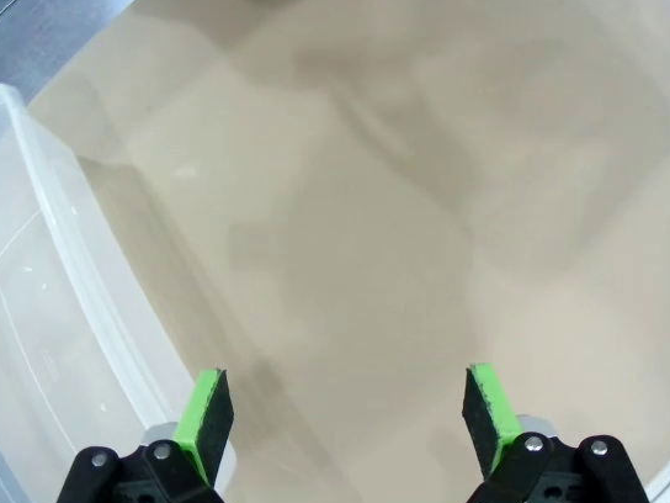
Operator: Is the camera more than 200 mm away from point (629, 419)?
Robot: yep
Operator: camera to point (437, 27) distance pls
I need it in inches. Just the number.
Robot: 11.4
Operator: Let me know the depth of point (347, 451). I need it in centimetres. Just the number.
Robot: 27.2
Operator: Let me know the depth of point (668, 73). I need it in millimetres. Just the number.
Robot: 264
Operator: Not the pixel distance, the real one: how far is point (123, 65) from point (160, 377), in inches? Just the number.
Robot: 10.1
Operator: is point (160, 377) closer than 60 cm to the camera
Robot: yep
